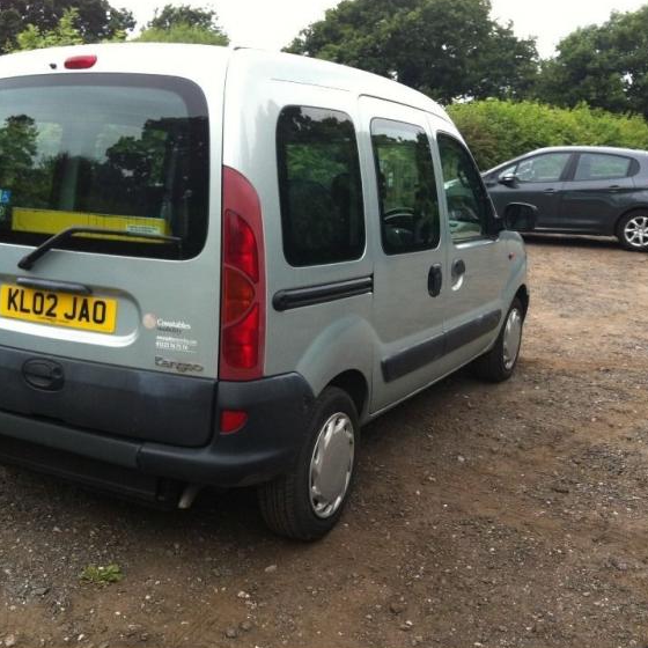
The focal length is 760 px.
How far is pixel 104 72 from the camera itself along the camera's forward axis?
2710mm

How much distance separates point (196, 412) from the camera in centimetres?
260

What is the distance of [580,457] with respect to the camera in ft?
14.3

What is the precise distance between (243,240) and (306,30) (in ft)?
149

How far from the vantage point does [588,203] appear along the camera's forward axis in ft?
40.8

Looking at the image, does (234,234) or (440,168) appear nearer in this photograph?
(234,234)

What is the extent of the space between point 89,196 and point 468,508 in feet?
7.33

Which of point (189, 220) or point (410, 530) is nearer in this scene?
point (189, 220)

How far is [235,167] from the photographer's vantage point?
2556mm

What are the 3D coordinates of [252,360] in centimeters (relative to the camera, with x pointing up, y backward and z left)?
(-13, -264, 25)

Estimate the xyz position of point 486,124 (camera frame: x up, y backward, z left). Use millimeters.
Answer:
(4535, -17537, -3680)

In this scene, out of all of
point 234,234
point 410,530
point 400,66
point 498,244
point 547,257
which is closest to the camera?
point 234,234

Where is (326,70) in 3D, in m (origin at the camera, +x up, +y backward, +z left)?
(1.05, -3.16, -0.01)

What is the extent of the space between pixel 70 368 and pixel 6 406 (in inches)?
14.7

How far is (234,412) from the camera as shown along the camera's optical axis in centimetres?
262

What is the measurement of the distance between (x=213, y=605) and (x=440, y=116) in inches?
115

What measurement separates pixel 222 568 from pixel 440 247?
1.97m

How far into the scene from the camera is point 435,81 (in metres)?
44.0

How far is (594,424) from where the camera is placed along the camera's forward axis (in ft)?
16.0

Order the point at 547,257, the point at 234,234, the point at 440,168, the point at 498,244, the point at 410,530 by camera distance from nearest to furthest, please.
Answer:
the point at 234,234 → the point at 410,530 → the point at 440,168 → the point at 498,244 → the point at 547,257

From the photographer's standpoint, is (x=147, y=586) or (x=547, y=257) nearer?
(x=147, y=586)

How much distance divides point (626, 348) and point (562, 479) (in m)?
3.05
